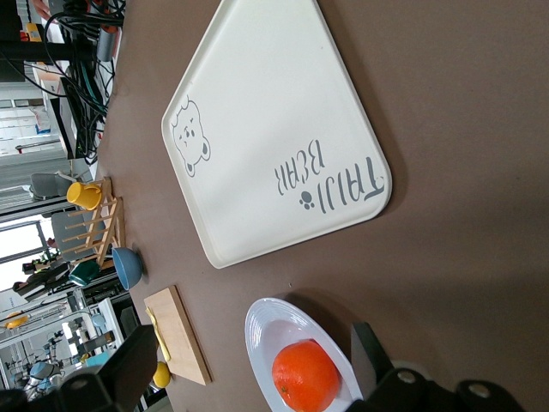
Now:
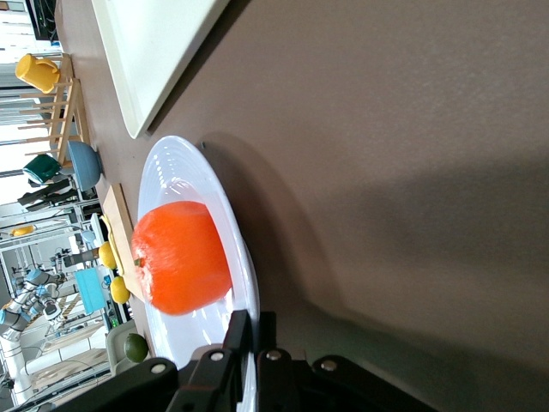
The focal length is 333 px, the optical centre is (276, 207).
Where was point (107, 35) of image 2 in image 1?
[189, 197]
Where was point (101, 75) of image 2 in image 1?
[162, 208]
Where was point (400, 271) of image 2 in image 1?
[427, 363]
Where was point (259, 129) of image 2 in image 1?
[339, 289]
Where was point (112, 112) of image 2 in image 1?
[175, 236]
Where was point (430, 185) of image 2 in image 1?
[434, 331]
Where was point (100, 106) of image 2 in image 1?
[155, 227]
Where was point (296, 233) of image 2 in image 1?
hidden
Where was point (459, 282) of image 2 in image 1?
[452, 368]
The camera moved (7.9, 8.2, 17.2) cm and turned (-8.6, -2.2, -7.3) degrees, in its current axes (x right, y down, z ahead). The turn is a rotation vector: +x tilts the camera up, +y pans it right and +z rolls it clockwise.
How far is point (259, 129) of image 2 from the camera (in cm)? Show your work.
Same point in image 1: (339, 289)
Lens distortion: small
Without the rotation = (339, 289) rotated by (8.6, 2.2, 7.3) degrees = (343, 246)
Parallax in y = 246 - 129 = 117 px
Pixels from centre = 246 - 207 = 39 px
Depth = (focal length · move down - pixels from centre · move ahead) / parallax = (333 · 8.2 - 39 · 17.2) / 117 = (2730.6 - 670.8) / 117 = 2059.8 / 117 = 17.6 cm
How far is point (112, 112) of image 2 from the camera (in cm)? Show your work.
Same point in image 1: (175, 236)
Lens distortion: small
Without the rotation = (175, 236) rotated by (8.6, 2.2, 7.3) degrees = (189, 174)
Parallax in x = 189 - 112 = 77 px
Pixels from centre = 189 - 276 = -87 px
Depth = (focal length · move right - pixels from centre · move ahead) / parallax = (333 · 7.9 - (-87) · 17.2) / 77 = (2630.7 - (-1496.4)) / 77 = 4127.1 / 77 = 53.6 cm
